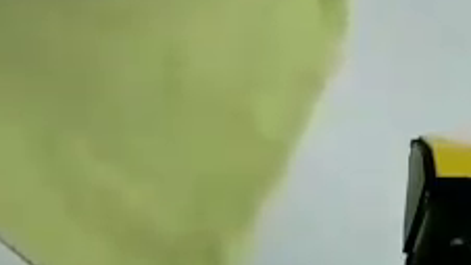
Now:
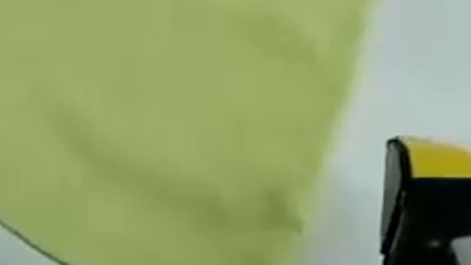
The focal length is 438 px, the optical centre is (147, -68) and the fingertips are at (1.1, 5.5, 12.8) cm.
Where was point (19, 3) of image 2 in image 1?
[25, 61]
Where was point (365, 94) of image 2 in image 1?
[300, 169]
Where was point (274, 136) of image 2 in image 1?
[220, 195]
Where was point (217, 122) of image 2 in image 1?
[177, 178]
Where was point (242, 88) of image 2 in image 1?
[200, 155]
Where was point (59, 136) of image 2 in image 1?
[47, 172]
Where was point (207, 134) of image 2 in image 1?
[167, 187]
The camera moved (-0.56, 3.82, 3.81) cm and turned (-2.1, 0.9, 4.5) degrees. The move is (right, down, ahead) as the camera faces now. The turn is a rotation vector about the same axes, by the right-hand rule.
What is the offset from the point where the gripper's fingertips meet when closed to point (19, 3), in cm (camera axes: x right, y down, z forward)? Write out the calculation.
Match in image 1: (25, 61)
Lens distortion: too large to triangulate
Estimated depth: about 19.5 cm
Right of the camera: about -5.9 cm
Down from the camera: about 3.3 cm
Offset = (right, down, depth) - fingertips = (-5.9, 3.3, 19.5) - (1.1, 5.5, 12.8) = (-7.0, -2.2, 6.7) cm
Is that point where the fingertips would close? no
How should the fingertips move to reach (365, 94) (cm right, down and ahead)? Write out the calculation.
Match in image 1: (300, 169)
Lens distortion: large, but it has little effect on this depth
Without the rotation = (300, 169) rotated by (2.1, -0.9, -4.5) degrees = (307, 135)
Parallax in x = 307 - 365 = -58 px
Pixels from centre = 307 - 147 = 160 px
Depth = (focal length * move right - pixels from centre * move ahead) / parallax = (438 * (-0.56) - 160 * 3.81) / (-58) = (-245.28 - 609.6) / (-58) = -854.88 / (-58) = 14.7 cm
Right of the camera: about 8.5 cm
Down from the camera: about 6.3 cm
Offset = (right, down, depth) - fingertips = (8.5, 6.3, 14.7) - (1.1, 5.5, 12.8) = (7.4, 0.8, 1.9) cm
Is that point where the fingertips would close? no
